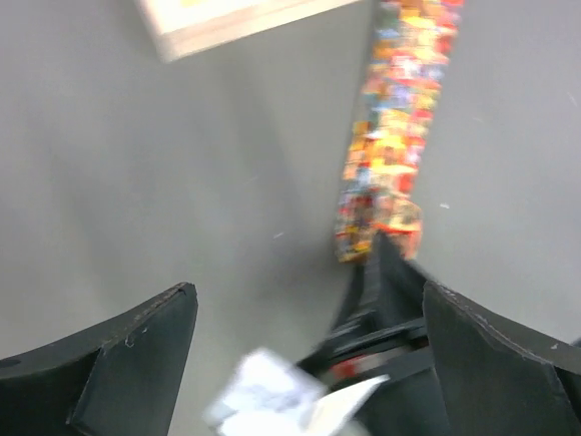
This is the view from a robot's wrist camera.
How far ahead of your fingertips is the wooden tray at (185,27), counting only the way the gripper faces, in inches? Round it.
6
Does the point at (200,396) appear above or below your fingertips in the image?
below
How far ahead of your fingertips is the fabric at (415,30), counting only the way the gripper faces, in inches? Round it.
9
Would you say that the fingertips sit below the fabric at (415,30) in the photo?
yes
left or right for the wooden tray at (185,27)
left
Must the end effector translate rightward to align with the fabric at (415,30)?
yes
